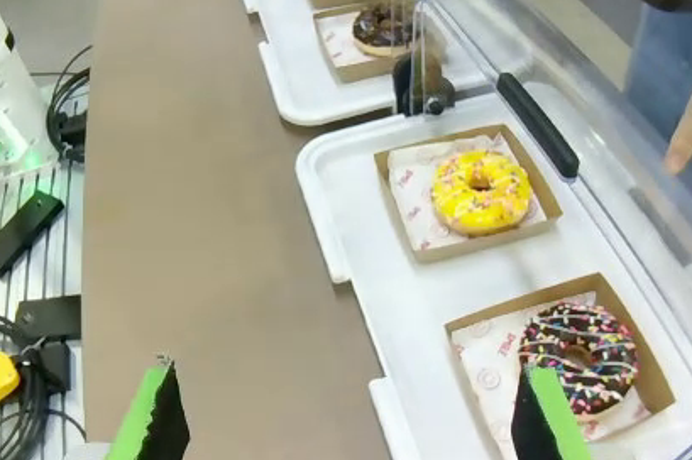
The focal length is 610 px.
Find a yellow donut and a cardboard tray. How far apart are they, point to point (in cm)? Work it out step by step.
Yellow donut: pixel (479, 186), depth ≈ 57.5 cm
Cardboard tray: pixel (540, 186), depth ≈ 55.0 cm
Gap in the image plane ≈ 5.3 cm
Depth gap = 57.5 − 55.0 = 2.5 cm
Straight-line distance = √(gap in the image plane² + depth gap²) = √(5.3² + 2.5²) = 5.9 cm
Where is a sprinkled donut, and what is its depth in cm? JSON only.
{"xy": [577, 340], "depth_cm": 43.2}
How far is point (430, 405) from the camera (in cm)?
45.1
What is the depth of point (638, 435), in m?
0.394
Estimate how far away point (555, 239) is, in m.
0.535
